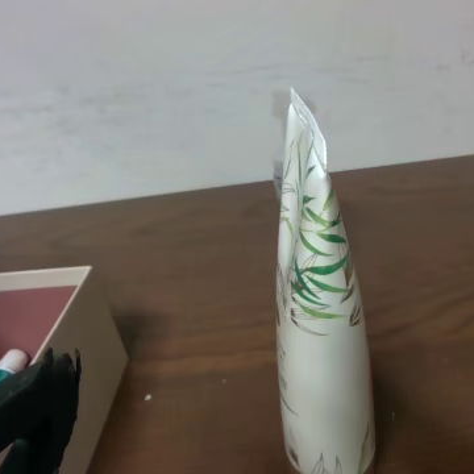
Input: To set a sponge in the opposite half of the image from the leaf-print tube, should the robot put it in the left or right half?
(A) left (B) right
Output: A
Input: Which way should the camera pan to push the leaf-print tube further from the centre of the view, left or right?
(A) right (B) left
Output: B
